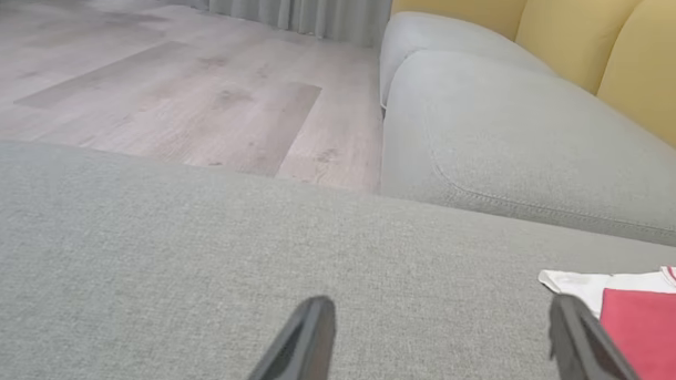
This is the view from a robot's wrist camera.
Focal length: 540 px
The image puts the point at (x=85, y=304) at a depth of 27.2 centimetres.
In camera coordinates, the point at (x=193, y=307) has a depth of 27.7 centimetres.
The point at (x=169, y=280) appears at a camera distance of 29.6 centimetres.
